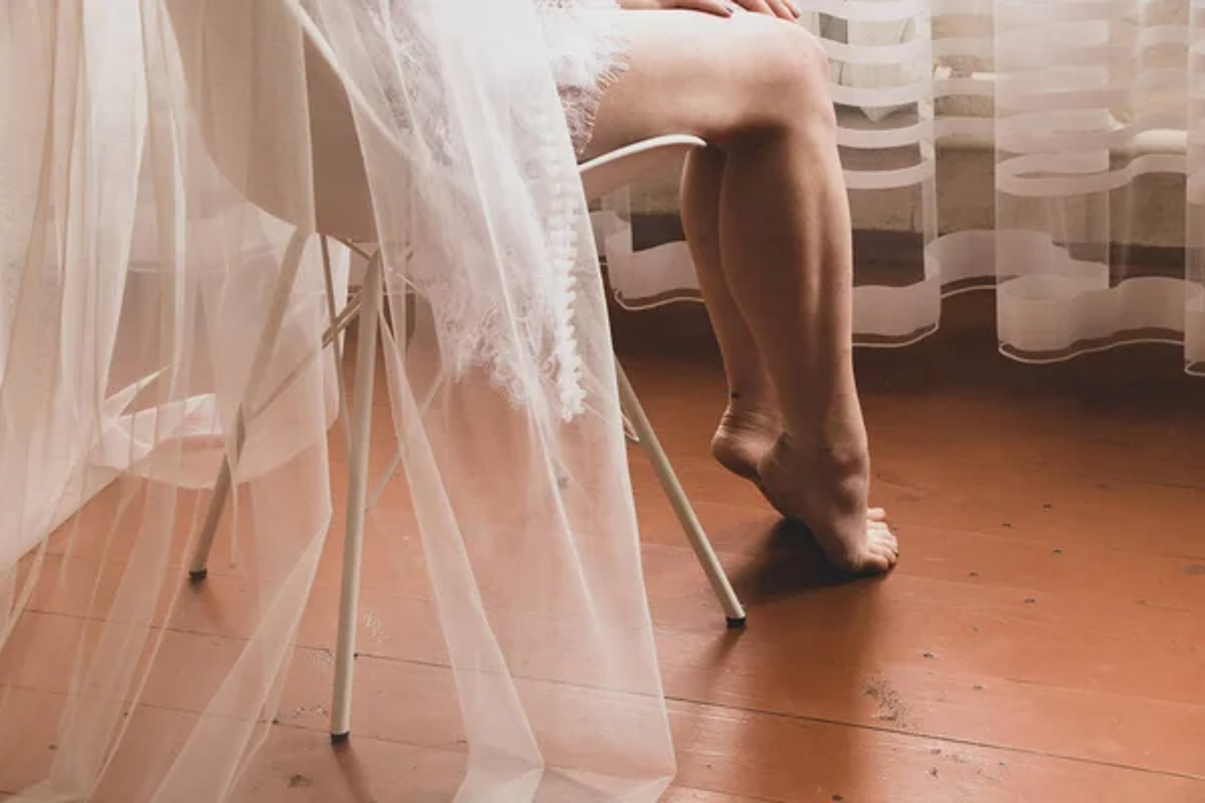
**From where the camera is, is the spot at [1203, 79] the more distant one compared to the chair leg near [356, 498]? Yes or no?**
yes

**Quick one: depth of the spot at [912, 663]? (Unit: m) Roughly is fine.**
2.3

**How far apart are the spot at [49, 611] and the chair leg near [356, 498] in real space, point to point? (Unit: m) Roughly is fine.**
0.3

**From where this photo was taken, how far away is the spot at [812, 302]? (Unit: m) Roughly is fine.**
2.3

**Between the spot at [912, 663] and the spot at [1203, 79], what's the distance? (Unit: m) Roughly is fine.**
0.8

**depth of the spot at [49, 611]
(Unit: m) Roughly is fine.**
2.2

